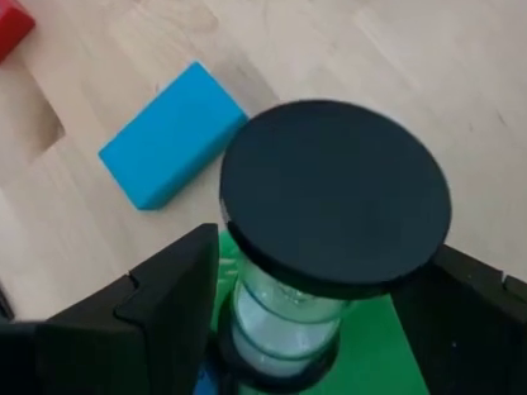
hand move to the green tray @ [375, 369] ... right by 1 inch; down by 3 inches; forward by 1 inch
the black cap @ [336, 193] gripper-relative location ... right by 0 inches; up by 1 inch; back by 1 inch
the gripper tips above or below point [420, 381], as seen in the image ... above
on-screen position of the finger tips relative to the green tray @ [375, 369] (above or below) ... above
